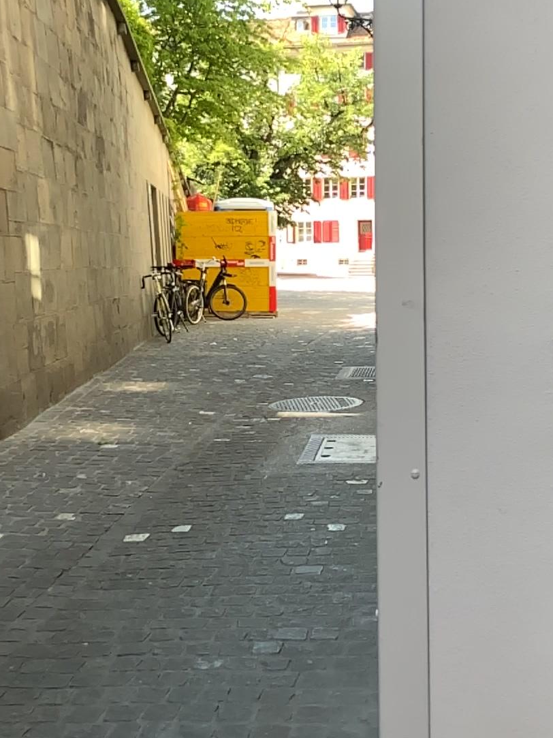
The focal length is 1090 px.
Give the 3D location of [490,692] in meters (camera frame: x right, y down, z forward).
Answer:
(0.30, 0.46, 1.56)

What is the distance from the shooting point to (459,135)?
149cm

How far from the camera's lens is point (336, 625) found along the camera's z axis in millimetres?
3524

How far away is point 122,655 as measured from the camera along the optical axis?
3.39 metres

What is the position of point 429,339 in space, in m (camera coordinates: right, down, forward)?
(0.22, -0.04, 1.53)

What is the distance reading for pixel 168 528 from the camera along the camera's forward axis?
15.6ft

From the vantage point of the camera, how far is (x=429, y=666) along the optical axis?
1579 millimetres

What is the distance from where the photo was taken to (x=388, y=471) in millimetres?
1572

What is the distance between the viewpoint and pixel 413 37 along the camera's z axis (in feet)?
4.90

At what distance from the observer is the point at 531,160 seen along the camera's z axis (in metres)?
1.46

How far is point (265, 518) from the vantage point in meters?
4.87
